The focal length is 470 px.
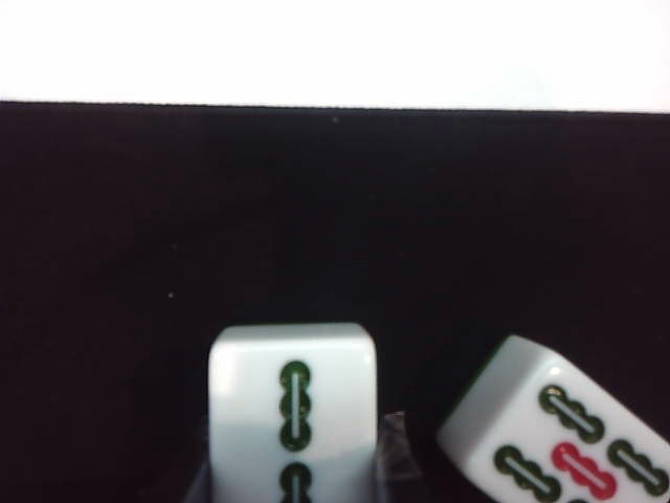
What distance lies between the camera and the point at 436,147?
119 millimetres

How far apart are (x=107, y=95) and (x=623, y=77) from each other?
0.131m

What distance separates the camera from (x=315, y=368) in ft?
0.311

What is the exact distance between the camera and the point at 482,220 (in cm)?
12.1

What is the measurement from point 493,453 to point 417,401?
0.93 inches

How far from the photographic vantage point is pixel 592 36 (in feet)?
0.415

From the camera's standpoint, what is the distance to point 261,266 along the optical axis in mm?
114

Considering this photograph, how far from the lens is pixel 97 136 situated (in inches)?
4.30

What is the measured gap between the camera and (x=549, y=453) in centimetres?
10.0

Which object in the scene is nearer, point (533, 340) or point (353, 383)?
point (353, 383)

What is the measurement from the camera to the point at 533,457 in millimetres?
100

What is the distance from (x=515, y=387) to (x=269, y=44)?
9.7 centimetres

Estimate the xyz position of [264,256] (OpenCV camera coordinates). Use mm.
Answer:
(-19, 1, 114)

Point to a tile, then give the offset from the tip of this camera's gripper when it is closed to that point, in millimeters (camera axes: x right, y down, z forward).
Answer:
(291,405), offset (-1, -8, -1)

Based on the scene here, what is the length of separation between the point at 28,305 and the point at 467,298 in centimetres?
10.3

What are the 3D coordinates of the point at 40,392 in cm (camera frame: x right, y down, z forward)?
(-6.8, 3.1, 10.7)
